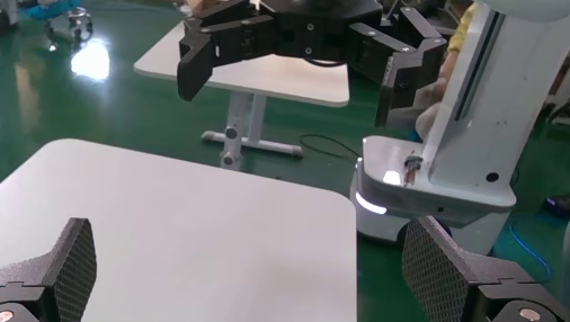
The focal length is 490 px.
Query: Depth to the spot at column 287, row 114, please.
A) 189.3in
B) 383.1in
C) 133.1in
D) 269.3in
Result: C
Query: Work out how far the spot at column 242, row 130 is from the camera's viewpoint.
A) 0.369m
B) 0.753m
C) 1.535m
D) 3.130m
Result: C
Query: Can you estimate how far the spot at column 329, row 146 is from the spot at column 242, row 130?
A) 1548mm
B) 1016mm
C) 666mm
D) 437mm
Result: A
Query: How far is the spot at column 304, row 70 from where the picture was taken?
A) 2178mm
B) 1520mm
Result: B
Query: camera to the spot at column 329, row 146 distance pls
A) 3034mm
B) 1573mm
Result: A
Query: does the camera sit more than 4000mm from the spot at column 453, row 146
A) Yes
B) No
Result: B
